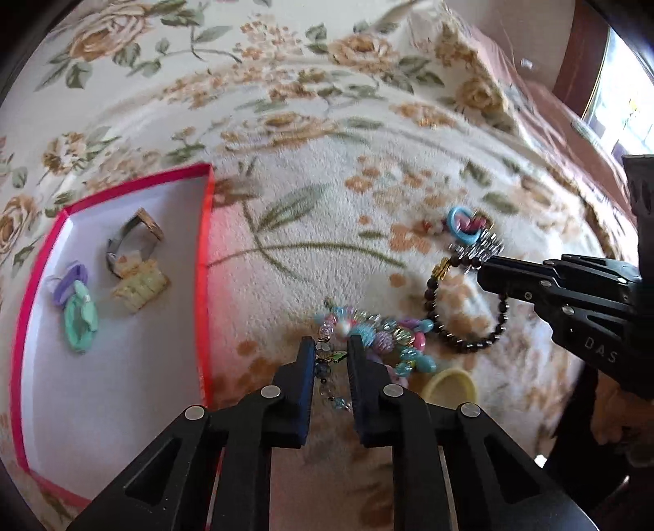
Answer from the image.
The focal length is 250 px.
how far away is the surface at (281, 344) from the camera in this shot
I need it in millimeters.
142 mm

What's the distance from my viewpoint to the surface at (256, 134)? I need it in millimeters.
266 mm

Which object, the surface at (237, 101) or the surface at (296, 139), has more distance to the camera?
the surface at (237, 101)

The surface at (180, 367) — depth? I need it in millimeters.
128 mm

Please tell me the depth of the surface at (322, 257) as seen from the camera. I need it in millimeters.
179 mm

Estimate, in the real 3D scene, the distance from the surface at (237, 101) to the surface at (256, 134). I need it in millimeters.
147 mm

The surface at (180, 367) from the surface at (322, 257), distance? I need it in millimeters.
122 mm

